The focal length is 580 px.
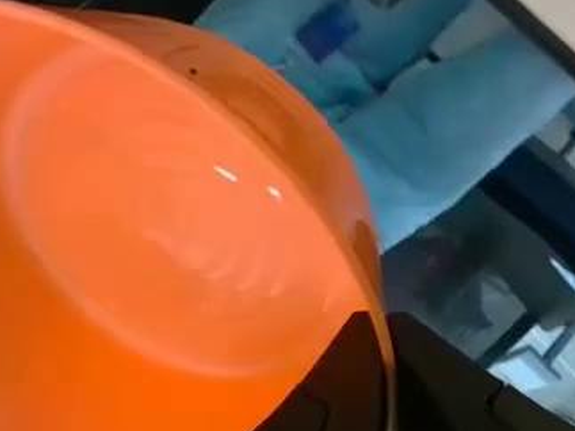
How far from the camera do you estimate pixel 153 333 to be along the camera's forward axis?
0.16m

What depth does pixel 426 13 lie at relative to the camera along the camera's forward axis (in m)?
0.86

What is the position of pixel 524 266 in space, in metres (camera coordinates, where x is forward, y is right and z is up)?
(1.272, 0.540, -0.115)

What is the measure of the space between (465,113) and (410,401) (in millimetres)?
742

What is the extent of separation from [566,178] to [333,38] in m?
0.64

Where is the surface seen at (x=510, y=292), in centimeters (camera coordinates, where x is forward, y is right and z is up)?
(147.6, 58.9, -20.4)

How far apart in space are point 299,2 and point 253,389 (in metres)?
0.78

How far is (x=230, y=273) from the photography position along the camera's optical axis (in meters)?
0.15

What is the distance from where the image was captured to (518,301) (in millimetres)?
1468

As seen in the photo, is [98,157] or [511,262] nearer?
[98,157]

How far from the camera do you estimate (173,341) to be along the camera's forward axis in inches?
6.21

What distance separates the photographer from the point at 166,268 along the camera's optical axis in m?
0.15

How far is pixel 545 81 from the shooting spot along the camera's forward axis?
0.79 m

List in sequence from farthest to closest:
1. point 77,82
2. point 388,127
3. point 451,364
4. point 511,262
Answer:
point 511,262 > point 388,127 > point 77,82 > point 451,364

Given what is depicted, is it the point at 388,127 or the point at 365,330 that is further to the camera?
the point at 388,127

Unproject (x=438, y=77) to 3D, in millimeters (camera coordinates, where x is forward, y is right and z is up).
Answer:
(793, 210, 190)

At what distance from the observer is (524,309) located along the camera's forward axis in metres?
1.46

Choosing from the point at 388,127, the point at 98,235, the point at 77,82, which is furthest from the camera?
the point at 388,127

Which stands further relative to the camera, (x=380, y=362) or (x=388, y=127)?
(x=388, y=127)

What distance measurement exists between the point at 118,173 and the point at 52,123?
18mm

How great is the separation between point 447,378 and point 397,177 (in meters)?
0.71

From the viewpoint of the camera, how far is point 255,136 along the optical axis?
83 mm

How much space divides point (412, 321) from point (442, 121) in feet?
2.34
